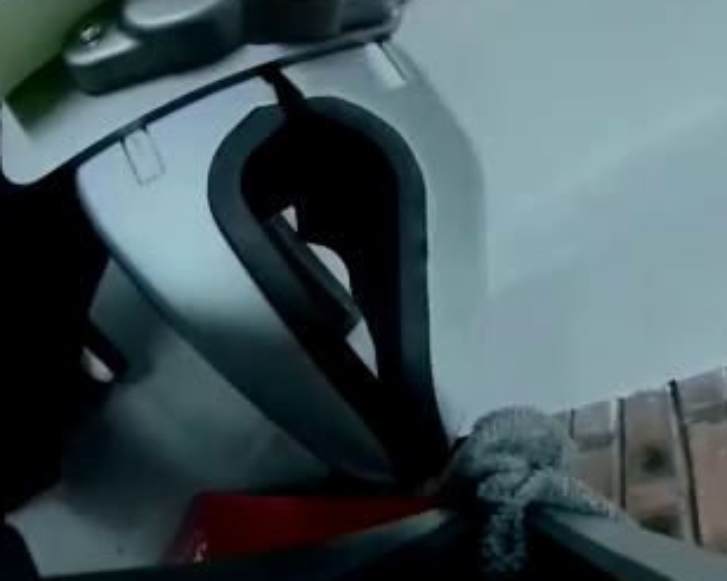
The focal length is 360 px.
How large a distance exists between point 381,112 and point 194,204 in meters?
0.06

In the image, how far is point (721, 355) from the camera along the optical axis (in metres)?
0.22

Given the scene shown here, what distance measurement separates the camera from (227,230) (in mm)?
100

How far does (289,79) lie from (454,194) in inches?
2.49

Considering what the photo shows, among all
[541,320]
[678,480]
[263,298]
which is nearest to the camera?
[263,298]

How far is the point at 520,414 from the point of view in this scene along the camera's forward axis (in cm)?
9.0

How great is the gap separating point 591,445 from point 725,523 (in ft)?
0.53

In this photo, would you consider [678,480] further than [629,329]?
No

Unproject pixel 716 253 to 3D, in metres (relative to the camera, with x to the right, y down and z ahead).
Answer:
(0.311, -0.045, 0.219)

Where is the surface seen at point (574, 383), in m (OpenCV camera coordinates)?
(0.232, 0.106, 0.344)

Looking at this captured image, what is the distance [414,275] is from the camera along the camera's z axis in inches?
3.96

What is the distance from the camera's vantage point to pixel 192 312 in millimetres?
93

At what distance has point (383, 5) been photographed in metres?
0.11

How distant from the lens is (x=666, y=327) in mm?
259

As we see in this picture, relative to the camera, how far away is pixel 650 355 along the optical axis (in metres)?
0.27

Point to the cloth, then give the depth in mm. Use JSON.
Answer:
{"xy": [518, 445], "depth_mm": 86}

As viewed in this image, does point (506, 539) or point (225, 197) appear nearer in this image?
point (506, 539)

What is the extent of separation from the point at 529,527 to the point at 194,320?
9.4 cm
